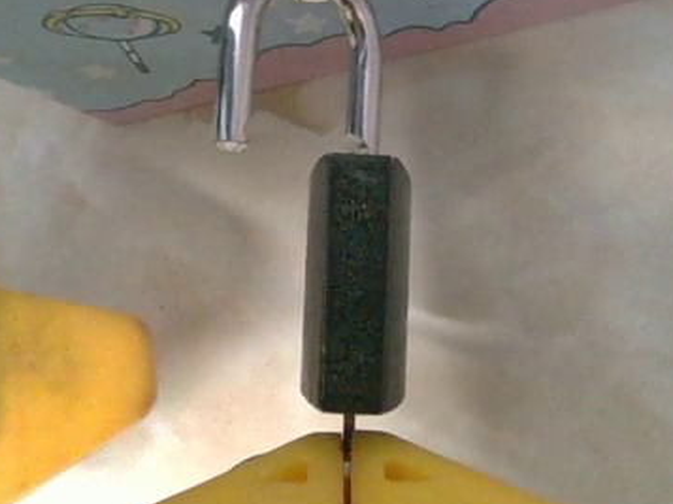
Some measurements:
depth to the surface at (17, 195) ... 185 mm
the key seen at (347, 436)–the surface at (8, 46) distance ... 95 mm
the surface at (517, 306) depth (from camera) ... 121 mm
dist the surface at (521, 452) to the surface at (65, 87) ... 111 mm
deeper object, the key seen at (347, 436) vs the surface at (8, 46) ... the surface at (8, 46)
